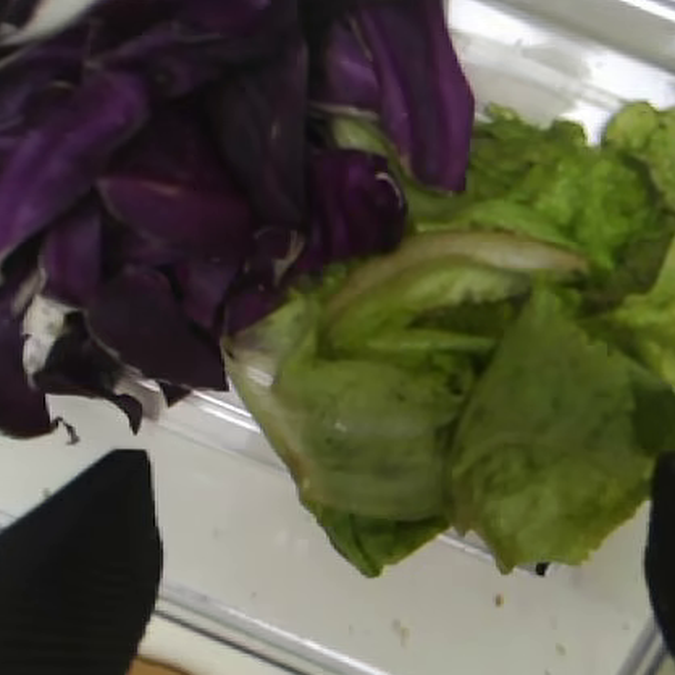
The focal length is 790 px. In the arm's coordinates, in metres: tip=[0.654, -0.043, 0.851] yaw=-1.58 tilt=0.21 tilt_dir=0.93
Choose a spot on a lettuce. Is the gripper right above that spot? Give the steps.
Lettuce: pixel (530, 401)
Spot straight below the gripper: (432, 422)
Error right in the image ≈ 0.019 m
Error up in the image ≈ 0.007 m
Image right, in the arm's axes = (cos(yaw), sin(yaw)) = (cos(-1.58), sin(-1.58)) = (-0.009, -1.000)
Image up, in the arm's axes = (-sin(yaw), cos(yaw)) = (1.000, -0.009)
Move = error right · image right + error up · image up = 0.019 · (-0.009, -1.000) + 0.007 · (1.000, -0.009) = (0.007, -0.019) m
New position = tip + move = (0.654, -0.043) + (0.007, -0.019) = (0.661, -0.062) m
Length of the move = √(0.007² + (-0.019)²) = 0.02025 m
Lined up (within 0.02 m)? 0.02025 ≥ 0.02, so no
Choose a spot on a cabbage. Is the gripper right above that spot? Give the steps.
Cabbage: pixel (128, 175)
Spot straight below the gripper: (432, 422)
Error right in the image ≈ -0.056 m
Error up in the image ≈ 0.045 m
Image right, in the arm's axes = (cos(yaw), sin(yaw)) = (cos(-1.58), sin(-1.58)) = (-0.009, -1.000)
Image up, in the arm's axes = (-sin(yaw), cos(yaw)) = (1.000, -0.009)
Move = error right · image right + error up · image up = -0.056 · (-0.009, -1.000) + 0.045 · (1.000, -0.009) = (0.046, 0.056) m
New position = tip + move = (0.654, -0.043) + (0.046, 0.056) = (0.700, 0.013) m
Length of the move = √(0.046² + 0.056²) = 0.072 m
Lined up (within 0.02 m)? 0.072 ≥ 0.02, so no
